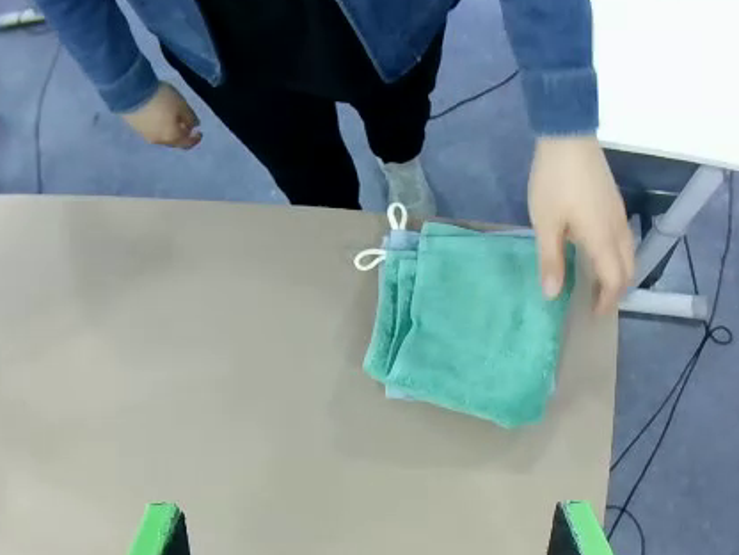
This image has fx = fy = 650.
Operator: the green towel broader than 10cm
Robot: Yes
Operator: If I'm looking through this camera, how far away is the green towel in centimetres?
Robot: 61.9
